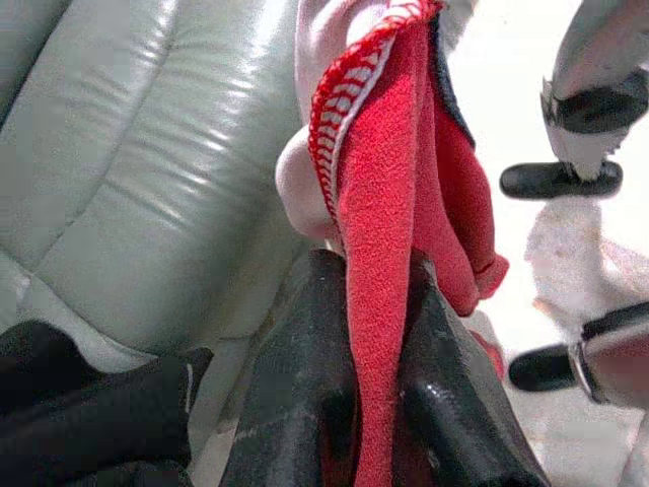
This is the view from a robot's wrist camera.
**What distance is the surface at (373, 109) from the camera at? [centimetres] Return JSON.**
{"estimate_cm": 6.0}

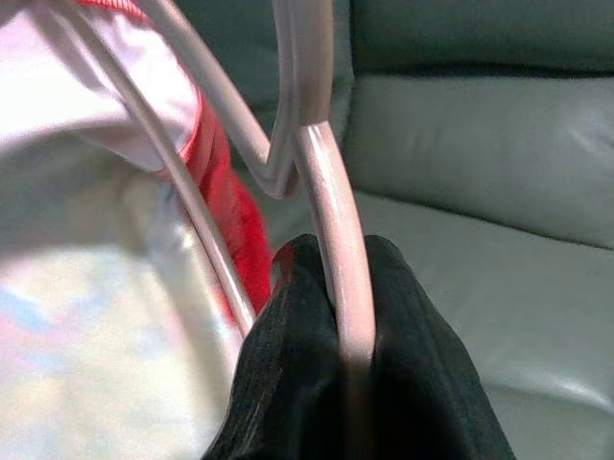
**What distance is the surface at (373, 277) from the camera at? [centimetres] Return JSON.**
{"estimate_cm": 7.1}

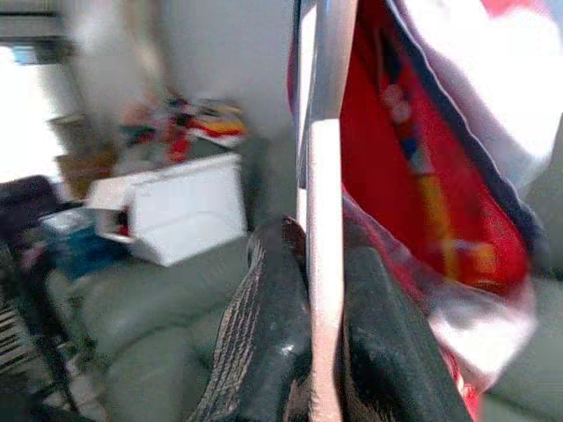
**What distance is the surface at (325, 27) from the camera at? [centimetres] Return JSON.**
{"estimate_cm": 6.7}

